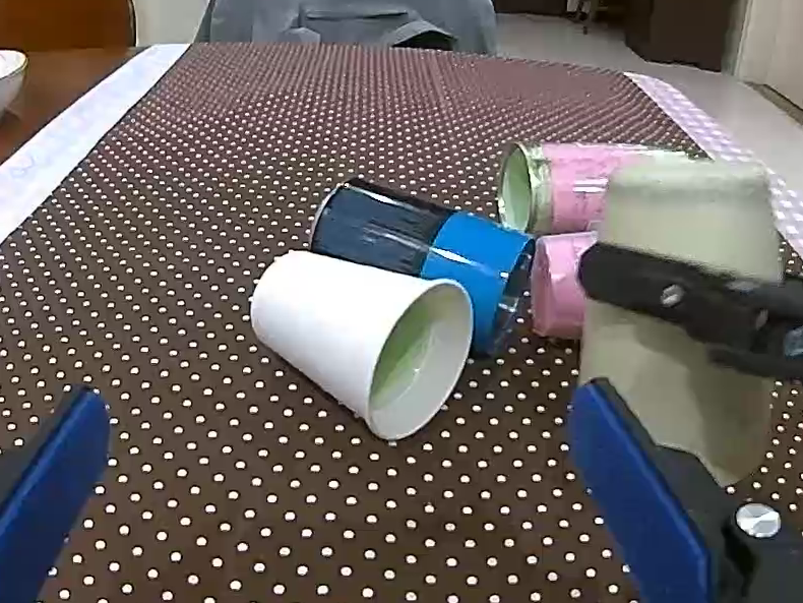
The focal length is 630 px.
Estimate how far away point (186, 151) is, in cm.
53.4
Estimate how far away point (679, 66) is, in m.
3.62
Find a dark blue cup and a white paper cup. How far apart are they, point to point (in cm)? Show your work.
Dark blue cup: pixel (423, 247), depth ≈ 30.6 cm
White paper cup: pixel (362, 339), depth ≈ 24.6 cm
Gap across the image ≈ 4.7 cm
Depth gap = 30.6 − 24.6 = 6.0 cm
Total distance = √(gap across the image² + depth gap²) = √(4.7² + 6.0²) = 7.6 cm
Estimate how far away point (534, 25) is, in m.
4.25
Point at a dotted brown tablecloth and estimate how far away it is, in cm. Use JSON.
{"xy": [230, 557], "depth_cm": 21.4}
